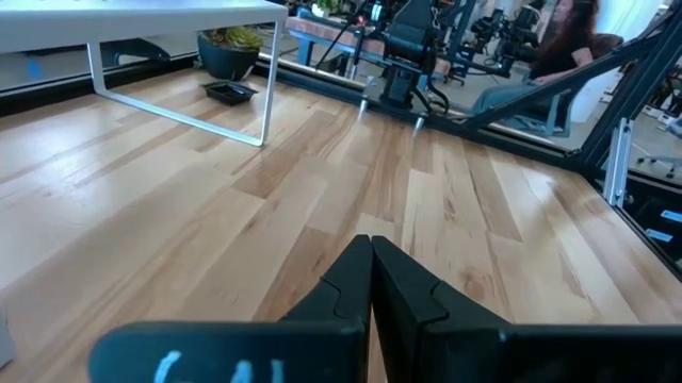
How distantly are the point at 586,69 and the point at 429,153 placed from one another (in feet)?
0.97

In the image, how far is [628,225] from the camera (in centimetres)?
49.3

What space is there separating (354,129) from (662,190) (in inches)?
22.31

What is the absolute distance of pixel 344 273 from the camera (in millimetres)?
77

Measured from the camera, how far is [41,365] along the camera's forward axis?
0.17m

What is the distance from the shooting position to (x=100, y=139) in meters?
0.36

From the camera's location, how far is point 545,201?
0.49m

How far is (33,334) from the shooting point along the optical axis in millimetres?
185

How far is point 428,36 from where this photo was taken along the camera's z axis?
559 mm

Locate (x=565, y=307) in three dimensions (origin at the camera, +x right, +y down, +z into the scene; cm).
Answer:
(19.7, 10.1, 30.4)

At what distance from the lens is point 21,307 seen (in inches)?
7.68

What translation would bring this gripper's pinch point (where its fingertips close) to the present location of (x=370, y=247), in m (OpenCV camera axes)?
(-0.003, -0.005, -0.014)

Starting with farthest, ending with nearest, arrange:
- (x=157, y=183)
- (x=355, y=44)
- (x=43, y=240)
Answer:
1. (x=355, y=44)
2. (x=157, y=183)
3. (x=43, y=240)

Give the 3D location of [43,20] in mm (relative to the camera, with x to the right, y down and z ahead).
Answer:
(-114, -66, 130)

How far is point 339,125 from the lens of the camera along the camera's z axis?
22.07 inches

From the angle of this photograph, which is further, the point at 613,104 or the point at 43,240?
the point at 613,104

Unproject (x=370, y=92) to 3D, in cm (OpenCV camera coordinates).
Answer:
(5.3, -20.3, 68.1)

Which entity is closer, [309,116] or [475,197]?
[475,197]

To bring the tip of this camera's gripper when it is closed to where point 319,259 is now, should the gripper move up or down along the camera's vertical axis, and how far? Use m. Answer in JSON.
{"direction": "down", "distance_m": 0.034}

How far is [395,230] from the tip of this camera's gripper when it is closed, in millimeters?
242

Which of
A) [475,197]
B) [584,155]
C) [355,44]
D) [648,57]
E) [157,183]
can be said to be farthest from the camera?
[355,44]

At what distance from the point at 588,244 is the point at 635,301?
9.1 centimetres

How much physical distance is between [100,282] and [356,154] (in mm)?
332

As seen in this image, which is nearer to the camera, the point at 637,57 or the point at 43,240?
the point at 43,240

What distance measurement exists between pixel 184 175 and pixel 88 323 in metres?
0.17

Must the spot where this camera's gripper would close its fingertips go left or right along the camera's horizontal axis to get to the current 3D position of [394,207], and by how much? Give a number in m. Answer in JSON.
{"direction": "right", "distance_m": 0.047}

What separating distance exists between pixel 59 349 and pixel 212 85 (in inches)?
17.40
